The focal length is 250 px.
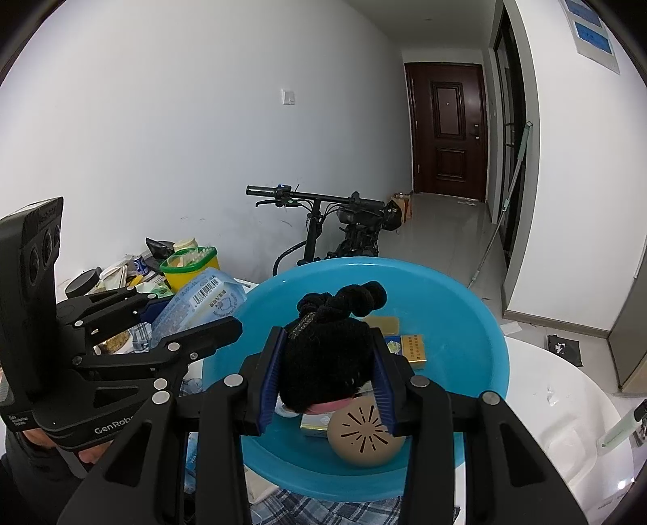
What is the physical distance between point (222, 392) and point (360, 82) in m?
2.335

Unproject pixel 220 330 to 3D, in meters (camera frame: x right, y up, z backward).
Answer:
(-0.060, -0.036, -0.137)

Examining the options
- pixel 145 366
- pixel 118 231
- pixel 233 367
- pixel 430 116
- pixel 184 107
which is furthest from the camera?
pixel 430 116

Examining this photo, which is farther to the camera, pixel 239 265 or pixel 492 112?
pixel 492 112

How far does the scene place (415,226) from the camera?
104.41 inches

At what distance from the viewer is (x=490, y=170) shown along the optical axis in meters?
2.751

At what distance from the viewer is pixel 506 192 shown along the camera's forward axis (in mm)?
2126

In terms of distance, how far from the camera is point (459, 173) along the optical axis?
10.462ft

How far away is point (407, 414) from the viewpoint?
64mm

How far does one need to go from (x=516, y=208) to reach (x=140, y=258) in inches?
100.62

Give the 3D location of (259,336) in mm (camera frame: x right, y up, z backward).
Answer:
(-90, -94, -336)

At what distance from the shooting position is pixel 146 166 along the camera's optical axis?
0.605 meters

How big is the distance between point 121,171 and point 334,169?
4.400 feet

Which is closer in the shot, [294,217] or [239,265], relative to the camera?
[239,265]

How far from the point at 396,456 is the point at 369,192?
2240 mm

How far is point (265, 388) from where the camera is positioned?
0.075 metres

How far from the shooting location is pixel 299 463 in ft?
0.615

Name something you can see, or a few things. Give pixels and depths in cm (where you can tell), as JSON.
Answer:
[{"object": "basin", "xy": [465, 307], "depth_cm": 28.1}, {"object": "round beige disc", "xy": [366, 438], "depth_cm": 20.3}, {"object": "black bicycle", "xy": [362, 237], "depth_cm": 138.3}, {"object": "blue checked cloth", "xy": [324, 509]}]
